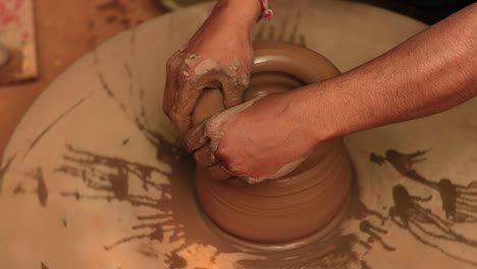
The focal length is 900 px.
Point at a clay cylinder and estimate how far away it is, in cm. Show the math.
Location: (295, 189)
Edges: (272, 241), (288, 44)
Size in pixels = √((288 - 272)² + (241 - 44)²) = 198 px
Physical size ≈ 24.0 cm
Depth = focal length · physical size / size in pixels = 900 · 24.0 / 198 = 109.1 cm
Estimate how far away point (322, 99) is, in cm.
101.8
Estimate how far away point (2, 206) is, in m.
1.121
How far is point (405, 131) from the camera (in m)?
1.193
